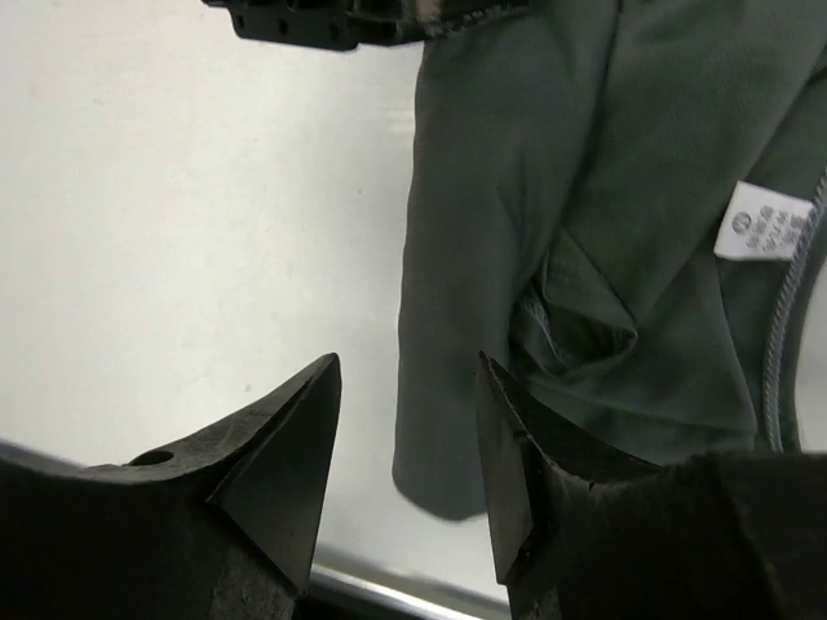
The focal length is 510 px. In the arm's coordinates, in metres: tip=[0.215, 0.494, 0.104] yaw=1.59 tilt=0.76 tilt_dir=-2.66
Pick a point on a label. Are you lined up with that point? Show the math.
Label: at (763, 226)
Spot straight below the gripper: (472, 323)
Error right in the picture ≈ 0.101 m
Error up in the picture ≈ 0.040 m
Picture right, in the arm's axes = (cos(yaw), sin(yaw)) = (cos(1.59), sin(1.59)) = (-0.019, 1.000)
Picture up, in the arm's axes = (-sin(yaw), cos(yaw)) = (-1.000, -0.019)
Move = error right × picture right + error up × picture up = 0.101 × (-0.019, 1.000) + 0.040 × (-1.000, -0.019) = (-0.042, 0.100) m
Target = tip + move = (0.215, 0.494) + (-0.042, 0.100) = (0.173, 0.594) m
Distance to move = √((-0.042)² + 0.100²) = 0.108 m
Lined up (within 0.02 m)? 0.108 ≥ 0.02, so no
